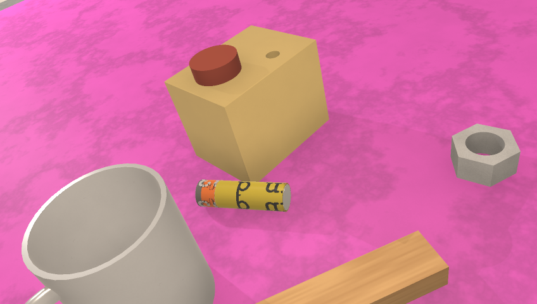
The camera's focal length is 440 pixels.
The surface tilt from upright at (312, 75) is 0°.
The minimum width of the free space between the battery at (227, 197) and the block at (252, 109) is 0.7 cm.
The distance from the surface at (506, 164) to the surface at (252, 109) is 17.7 cm.
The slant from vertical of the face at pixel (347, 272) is 90°.
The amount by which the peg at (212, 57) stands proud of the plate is 1.3 cm.
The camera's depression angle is 39°.
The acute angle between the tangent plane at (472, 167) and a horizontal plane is 90°.
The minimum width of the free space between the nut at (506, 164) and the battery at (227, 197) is 11.8 cm.
